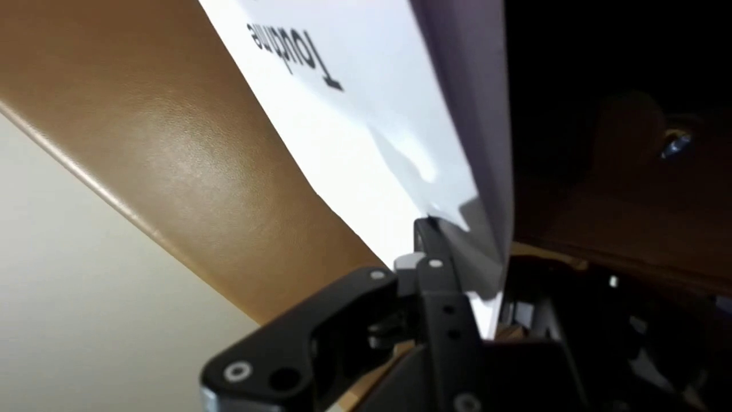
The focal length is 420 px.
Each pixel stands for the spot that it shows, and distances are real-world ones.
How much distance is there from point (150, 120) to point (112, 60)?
0.049 metres

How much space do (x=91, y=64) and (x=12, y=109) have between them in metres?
0.074

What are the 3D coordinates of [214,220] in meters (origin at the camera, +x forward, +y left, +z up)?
(0.369, 0.135, -0.011)

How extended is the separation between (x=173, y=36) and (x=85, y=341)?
80.8cm

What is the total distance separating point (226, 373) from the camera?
0.084 metres

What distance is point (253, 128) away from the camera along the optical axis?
34.8cm

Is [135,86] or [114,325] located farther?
[114,325]

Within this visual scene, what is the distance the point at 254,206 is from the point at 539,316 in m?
0.308

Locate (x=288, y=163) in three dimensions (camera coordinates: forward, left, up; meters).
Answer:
(0.362, 0.069, 0.037)

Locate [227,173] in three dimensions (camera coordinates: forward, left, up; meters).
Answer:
(0.357, 0.120, 0.028)

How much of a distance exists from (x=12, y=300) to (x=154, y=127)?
2.451 feet

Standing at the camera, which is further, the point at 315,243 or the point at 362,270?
the point at 315,243

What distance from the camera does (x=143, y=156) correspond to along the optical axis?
344 millimetres

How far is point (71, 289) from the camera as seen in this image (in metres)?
0.834

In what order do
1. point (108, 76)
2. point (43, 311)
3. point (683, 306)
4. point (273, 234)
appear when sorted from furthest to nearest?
1. point (43, 311)
2. point (273, 234)
3. point (108, 76)
4. point (683, 306)

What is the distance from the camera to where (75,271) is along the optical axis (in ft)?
2.719

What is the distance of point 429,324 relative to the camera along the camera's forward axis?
0.304 ft

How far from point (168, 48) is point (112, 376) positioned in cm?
84.8

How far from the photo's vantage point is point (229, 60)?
1.074 feet

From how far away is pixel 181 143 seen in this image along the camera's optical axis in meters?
0.344

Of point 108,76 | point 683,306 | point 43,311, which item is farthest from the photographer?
point 43,311

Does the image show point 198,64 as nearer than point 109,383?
Yes

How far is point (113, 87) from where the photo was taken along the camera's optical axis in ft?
1.061
